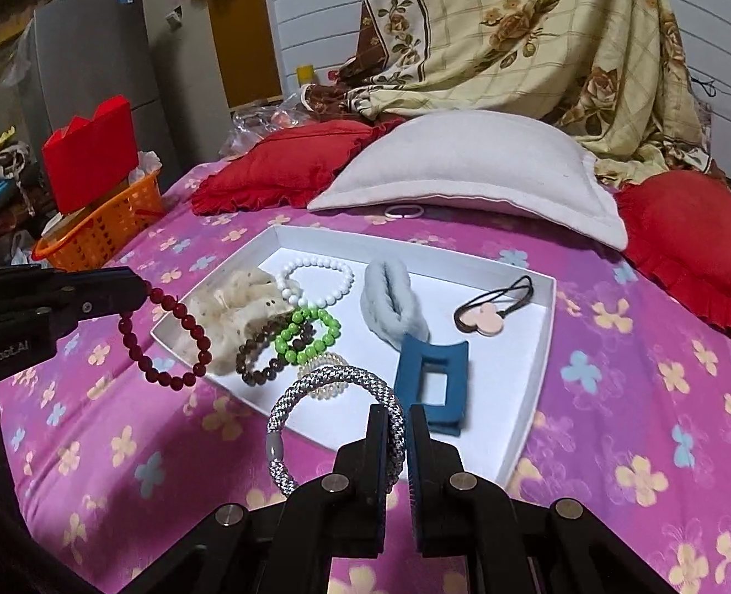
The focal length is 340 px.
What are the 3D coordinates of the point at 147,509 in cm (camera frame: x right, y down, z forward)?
(-17.4, 15.7, 18.4)

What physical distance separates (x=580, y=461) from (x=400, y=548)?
0.129 metres

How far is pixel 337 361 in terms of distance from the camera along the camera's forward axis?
0.867 ft

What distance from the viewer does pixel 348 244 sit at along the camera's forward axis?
0.377m

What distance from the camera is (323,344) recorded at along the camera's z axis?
0.922ft

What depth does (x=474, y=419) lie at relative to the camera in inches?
8.44

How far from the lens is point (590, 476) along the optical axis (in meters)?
0.161

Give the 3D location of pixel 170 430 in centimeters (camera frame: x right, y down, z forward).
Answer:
(-17.1, 10.9, 24.2)

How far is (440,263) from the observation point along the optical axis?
327mm

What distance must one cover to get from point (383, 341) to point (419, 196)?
21.5cm

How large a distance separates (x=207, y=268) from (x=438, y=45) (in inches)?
33.88

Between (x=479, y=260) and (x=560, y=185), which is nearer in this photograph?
(x=479, y=260)

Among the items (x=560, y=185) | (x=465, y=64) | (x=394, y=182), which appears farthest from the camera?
(x=465, y=64)

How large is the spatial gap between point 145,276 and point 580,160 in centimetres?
68.6

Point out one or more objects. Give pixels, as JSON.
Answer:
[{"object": "brown bead bracelet", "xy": [268, 357]}, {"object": "red bead bracelet", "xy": [166, 333]}, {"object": "silver braided bracelet", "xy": [329, 379]}]

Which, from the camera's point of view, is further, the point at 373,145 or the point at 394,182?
the point at 373,145

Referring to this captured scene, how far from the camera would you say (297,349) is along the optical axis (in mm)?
283

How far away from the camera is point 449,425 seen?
20.2 centimetres
